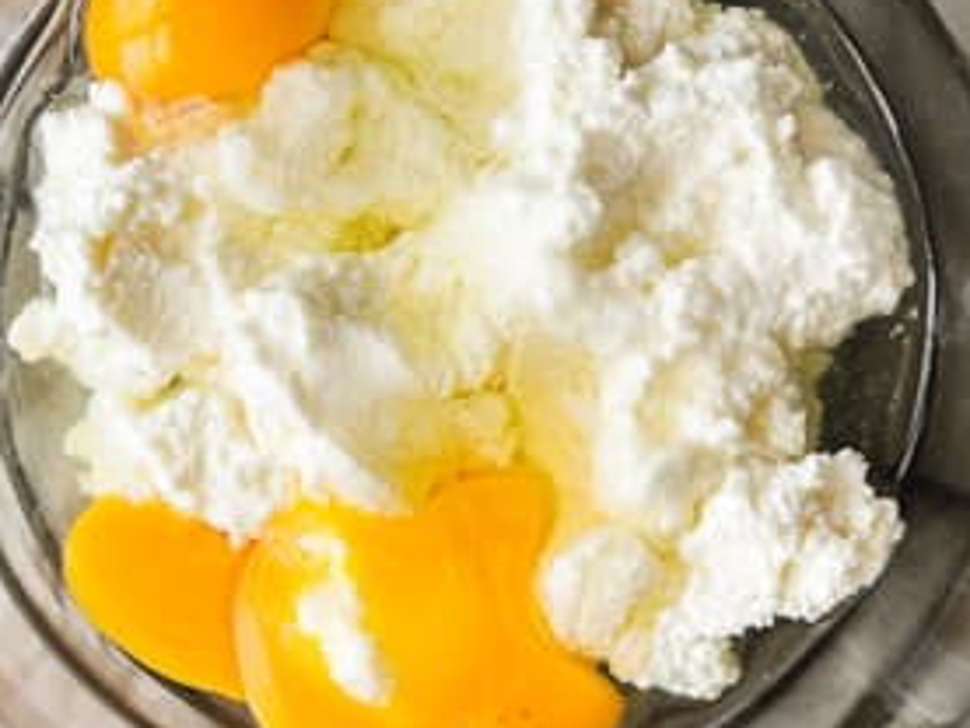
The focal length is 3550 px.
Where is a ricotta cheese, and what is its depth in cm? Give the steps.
Location: (495, 274)
Endpoints: (40, 148), (824, 358)
Size in the image = √((824 − 40)² + (358 − 148)²) = 812 px
Real size ≈ 12.4 cm
Distance = focal length × real size ÷ size in the image = 3550 × 12.4 ÷ 812 = 54.2 cm
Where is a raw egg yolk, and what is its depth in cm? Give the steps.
Location: (418, 645)
Endpoints: (243, 575), (614, 726)
Size in the image = √((614 − 243)² + (726 − 575)²) = 401 px
Real size ≈ 6.1 cm
Distance = focal length × real size ÷ size in the image = 3550 × 6.1 ÷ 401 = 54.0 cm
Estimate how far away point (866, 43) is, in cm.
58.8
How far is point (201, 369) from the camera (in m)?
0.545
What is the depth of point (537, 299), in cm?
53.0
